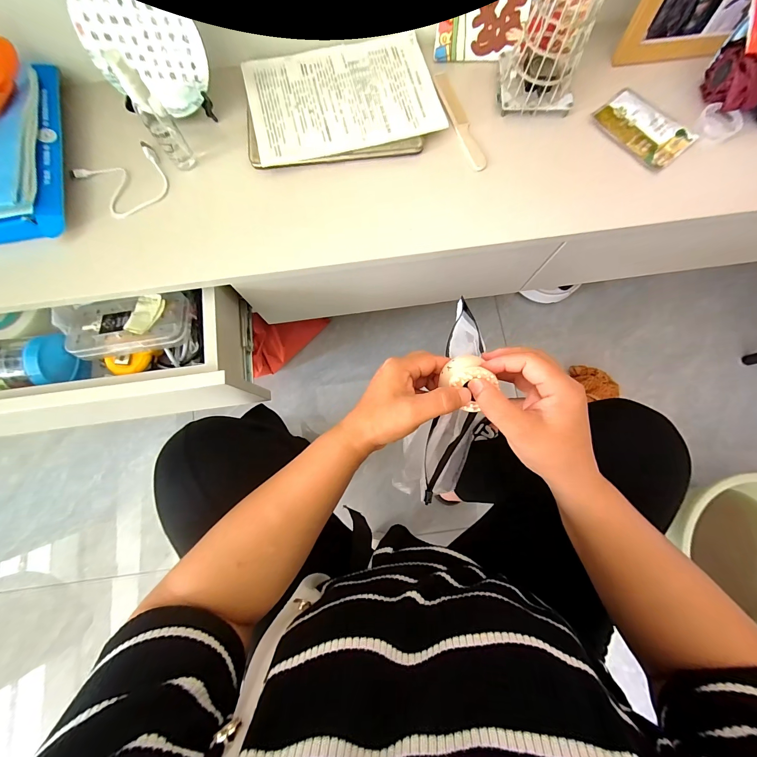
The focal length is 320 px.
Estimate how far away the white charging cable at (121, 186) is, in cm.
44.7
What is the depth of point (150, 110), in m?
0.38
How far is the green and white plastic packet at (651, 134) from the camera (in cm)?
46.5
